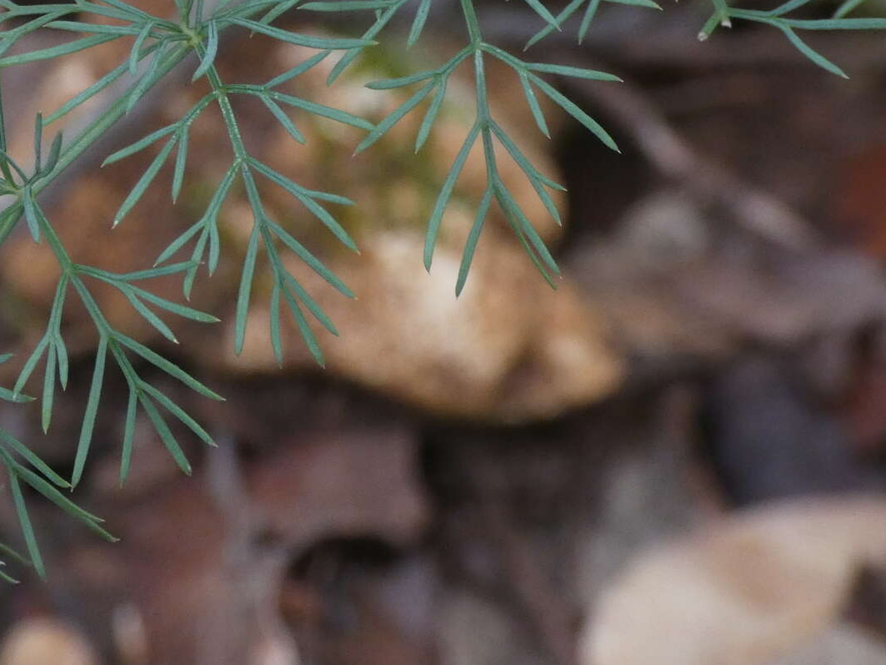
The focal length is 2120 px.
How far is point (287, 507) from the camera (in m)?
0.230
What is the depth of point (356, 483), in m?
0.232
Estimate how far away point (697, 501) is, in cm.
24.0
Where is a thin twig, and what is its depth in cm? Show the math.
Pixel: (698, 166)
Endpoints: (586, 83), (808, 246)
Apparent span = sqrt((808 - 586)^2 + (246 - 83)^2) = 275 px
Real span: about 3.4 cm
Distance = focal length * real span / apparent span = 2120 * 3.4 / 275 = 26.2 cm
